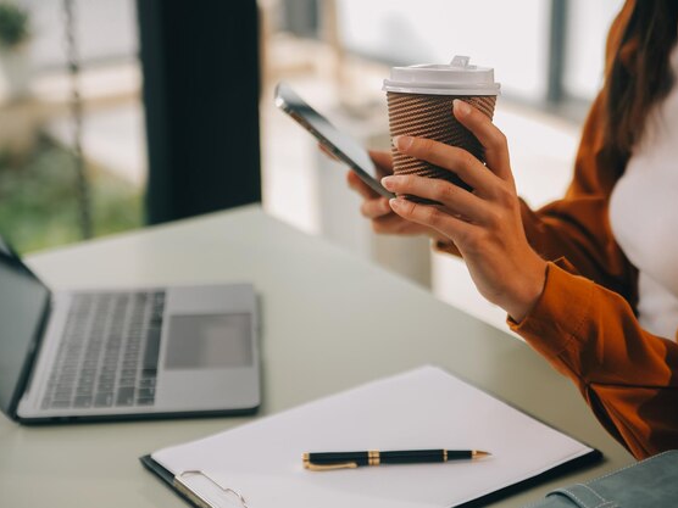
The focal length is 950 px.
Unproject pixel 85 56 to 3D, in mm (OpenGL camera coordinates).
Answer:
(-687, 536, -2578)

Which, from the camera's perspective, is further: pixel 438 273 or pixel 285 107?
pixel 438 273

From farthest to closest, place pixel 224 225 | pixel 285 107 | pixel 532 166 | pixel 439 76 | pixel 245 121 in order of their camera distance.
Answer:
pixel 532 166 → pixel 245 121 → pixel 224 225 → pixel 285 107 → pixel 439 76

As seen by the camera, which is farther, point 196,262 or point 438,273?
point 438,273

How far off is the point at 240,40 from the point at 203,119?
200mm

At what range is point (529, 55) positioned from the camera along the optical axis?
448cm

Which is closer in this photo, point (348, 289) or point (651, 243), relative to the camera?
point (651, 243)

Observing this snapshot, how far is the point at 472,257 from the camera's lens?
769mm

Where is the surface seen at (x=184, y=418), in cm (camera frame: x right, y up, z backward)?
(-16, -17, -100)

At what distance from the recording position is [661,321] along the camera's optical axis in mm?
1124

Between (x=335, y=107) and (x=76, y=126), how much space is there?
1062 millimetres

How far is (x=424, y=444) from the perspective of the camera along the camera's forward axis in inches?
35.8

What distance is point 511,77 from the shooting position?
455 cm

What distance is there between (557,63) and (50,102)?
2.53 meters

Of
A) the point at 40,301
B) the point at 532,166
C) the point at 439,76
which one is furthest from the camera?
the point at 532,166

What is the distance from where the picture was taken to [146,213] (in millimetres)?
2302

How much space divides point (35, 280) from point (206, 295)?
22cm

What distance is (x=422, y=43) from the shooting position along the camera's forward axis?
193 inches

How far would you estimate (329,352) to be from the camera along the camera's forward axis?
1143mm

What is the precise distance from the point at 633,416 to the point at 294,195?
2.95 metres

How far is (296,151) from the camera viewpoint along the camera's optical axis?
4262 millimetres

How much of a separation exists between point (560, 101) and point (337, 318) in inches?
137

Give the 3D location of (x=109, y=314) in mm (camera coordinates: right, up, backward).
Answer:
(-294, -78, -1214)
